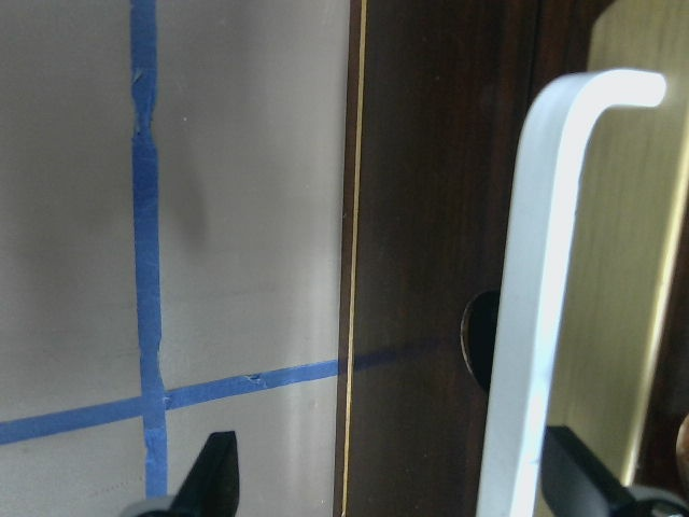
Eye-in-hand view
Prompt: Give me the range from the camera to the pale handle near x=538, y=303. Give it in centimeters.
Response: about 11.2 cm

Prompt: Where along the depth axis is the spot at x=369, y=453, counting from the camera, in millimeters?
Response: about 265 mm

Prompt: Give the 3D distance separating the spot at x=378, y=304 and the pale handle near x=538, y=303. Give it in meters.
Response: about 0.136 m

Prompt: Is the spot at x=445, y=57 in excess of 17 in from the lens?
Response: no

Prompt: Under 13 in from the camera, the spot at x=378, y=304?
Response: yes

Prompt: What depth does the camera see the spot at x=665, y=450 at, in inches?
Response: about 4.9 in

